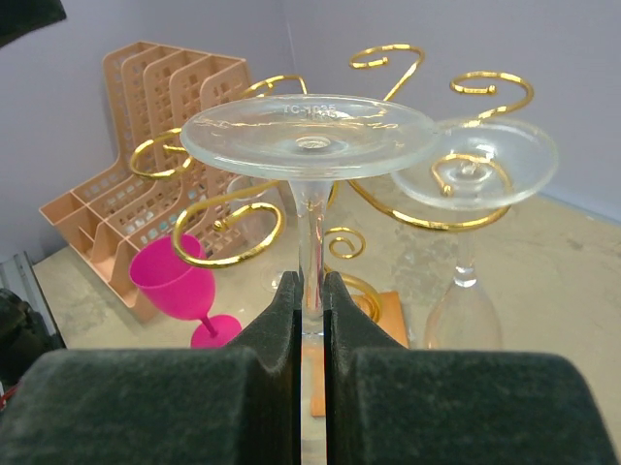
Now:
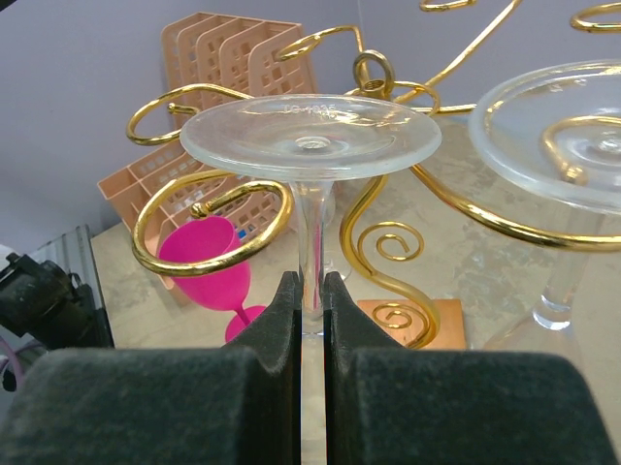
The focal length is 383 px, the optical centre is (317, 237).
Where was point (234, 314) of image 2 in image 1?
[199, 323]
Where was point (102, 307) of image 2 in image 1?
[56, 333]
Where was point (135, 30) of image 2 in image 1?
[75, 57]
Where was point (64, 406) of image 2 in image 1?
on the gripper
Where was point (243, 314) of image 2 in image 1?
[208, 323]
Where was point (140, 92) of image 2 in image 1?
[81, 117]
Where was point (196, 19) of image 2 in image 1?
[138, 49]
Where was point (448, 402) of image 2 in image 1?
on the gripper
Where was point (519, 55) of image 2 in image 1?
[430, 84]
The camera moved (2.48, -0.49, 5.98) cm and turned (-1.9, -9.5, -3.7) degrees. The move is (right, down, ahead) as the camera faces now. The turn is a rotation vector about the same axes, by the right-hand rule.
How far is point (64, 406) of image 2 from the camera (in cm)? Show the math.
Match in image 1: it moves with the camera, so can't triangulate
Depth by eye ≈ 3.2 cm
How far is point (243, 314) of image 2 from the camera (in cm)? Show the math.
Match in image 1: (208, 323)
Lens distortion: small
Without the rotation = (208, 323) rotated by (1.9, 9.5, 3.7) degrees = (270, 302)
Parallax in x = 270 − 243 = 27 px
Pixels from centre = 270 − 317 = -47 px
Depth = (focal length × move right − pixels from centre × move ahead) / parallax = (383 × 2.48 − (-47) × 5.98) / 27 = (949.84 − (-281.06)) / 27 = 1230.9 / 27 = 45.6 cm
